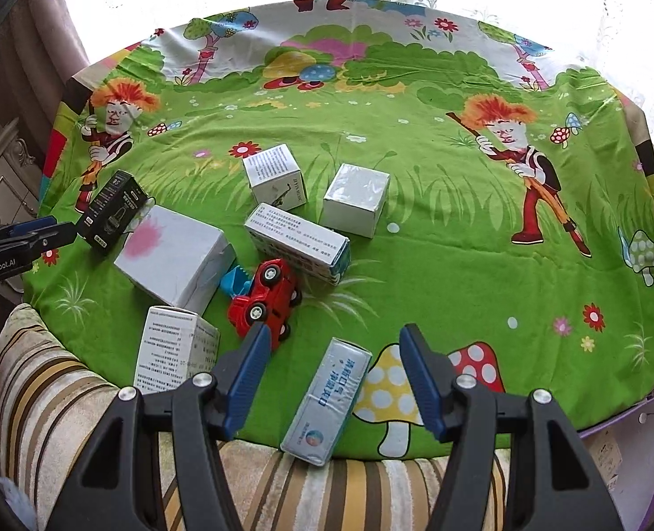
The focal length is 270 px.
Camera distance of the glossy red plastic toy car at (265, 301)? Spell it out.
sixteen centimetres
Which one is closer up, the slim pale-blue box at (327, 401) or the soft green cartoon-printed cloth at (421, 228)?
the slim pale-blue box
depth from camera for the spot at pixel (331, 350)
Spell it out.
fourteen centimetres
